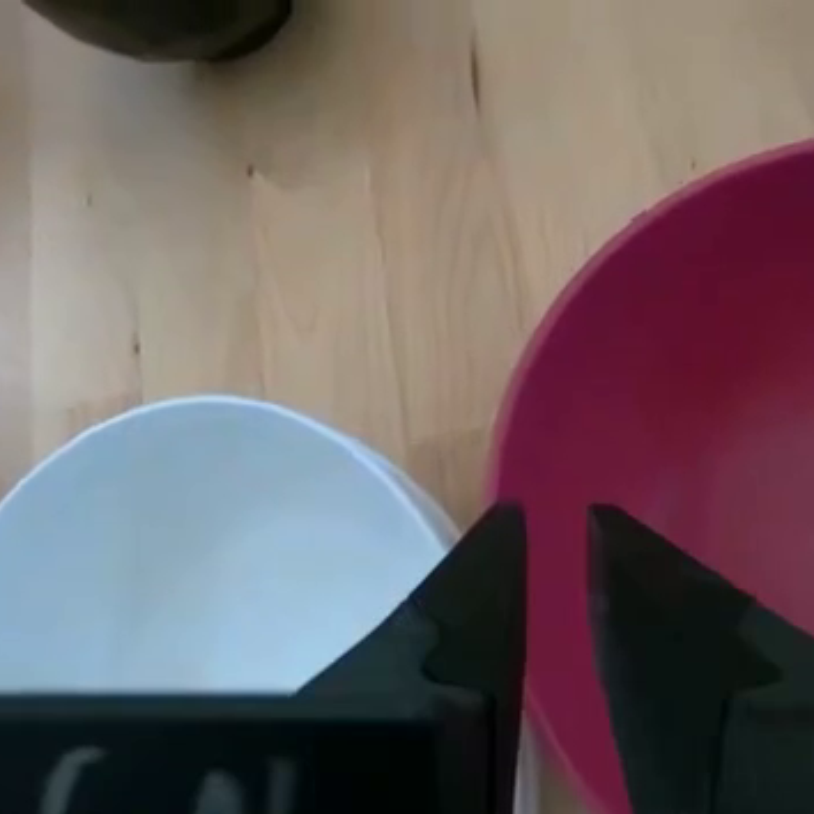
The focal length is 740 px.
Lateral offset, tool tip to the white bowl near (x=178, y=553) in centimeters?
Left by 10.2 cm
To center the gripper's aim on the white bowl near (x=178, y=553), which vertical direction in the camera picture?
Down
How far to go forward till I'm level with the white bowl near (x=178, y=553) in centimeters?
8.9 cm
